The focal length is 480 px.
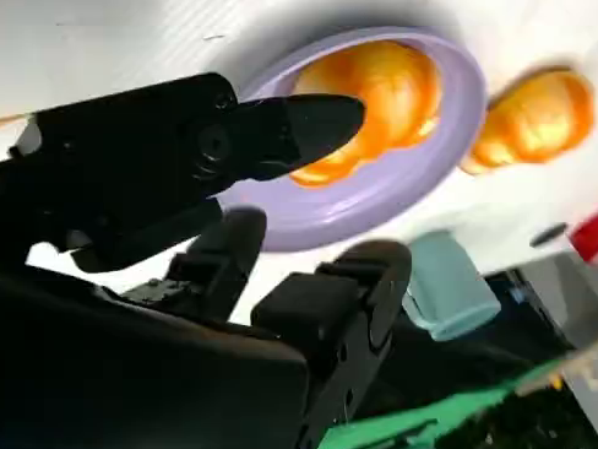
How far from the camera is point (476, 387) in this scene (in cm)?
93.9

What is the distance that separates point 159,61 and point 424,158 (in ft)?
0.664

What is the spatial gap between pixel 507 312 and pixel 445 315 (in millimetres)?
689

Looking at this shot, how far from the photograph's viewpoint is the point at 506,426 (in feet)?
10.436

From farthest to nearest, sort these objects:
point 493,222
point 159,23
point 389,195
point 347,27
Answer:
1. point 493,222
2. point 389,195
3. point 347,27
4. point 159,23

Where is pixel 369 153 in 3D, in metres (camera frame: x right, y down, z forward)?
(0.039, -0.039, 0.268)

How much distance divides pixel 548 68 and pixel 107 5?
288 millimetres

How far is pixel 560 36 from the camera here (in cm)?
31.1

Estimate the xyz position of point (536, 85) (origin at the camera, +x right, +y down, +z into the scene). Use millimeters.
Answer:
(163, -96, 327)

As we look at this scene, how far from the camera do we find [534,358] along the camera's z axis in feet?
3.330

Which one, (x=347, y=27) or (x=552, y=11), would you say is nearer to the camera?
(x=347, y=27)

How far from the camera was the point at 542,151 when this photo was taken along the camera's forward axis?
1.122 ft

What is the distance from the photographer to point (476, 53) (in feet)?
0.973

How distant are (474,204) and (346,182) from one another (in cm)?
18.1

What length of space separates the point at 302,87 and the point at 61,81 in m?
0.113

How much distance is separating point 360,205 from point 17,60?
247 millimetres

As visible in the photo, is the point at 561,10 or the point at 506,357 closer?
the point at 561,10

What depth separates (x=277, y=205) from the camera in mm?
342

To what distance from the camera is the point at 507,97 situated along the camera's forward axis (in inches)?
13.28

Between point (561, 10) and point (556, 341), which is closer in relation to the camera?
point (561, 10)

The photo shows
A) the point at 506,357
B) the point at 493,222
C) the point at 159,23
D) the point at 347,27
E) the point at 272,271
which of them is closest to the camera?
the point at 159,23

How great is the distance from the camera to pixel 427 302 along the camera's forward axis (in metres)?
0.470

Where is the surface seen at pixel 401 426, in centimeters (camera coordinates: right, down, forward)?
(21.5, 42.6, 98.2)
